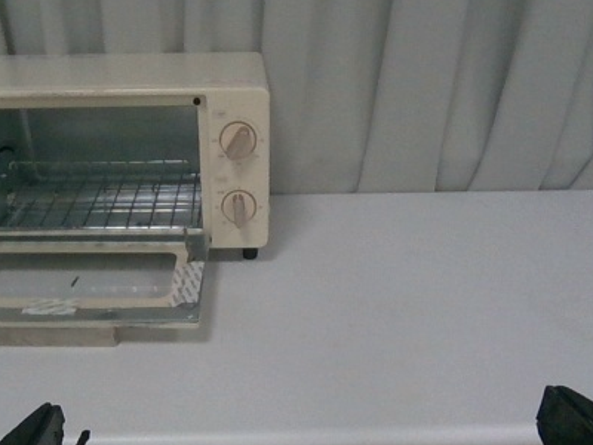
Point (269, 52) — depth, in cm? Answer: 74.9 centimetres
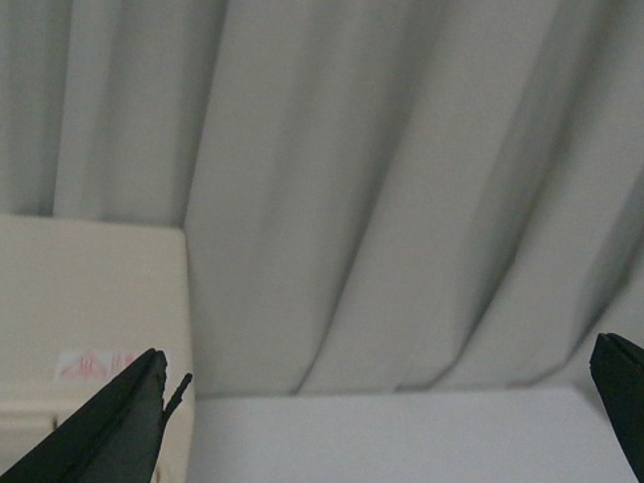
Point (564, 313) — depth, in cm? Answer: 57.5 centimetres
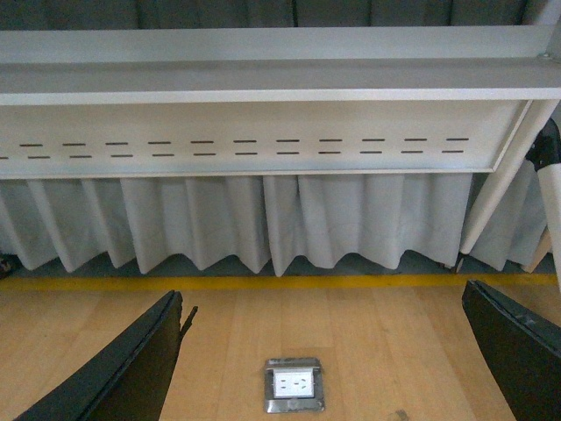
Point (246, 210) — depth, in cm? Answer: 84.4 centimetres
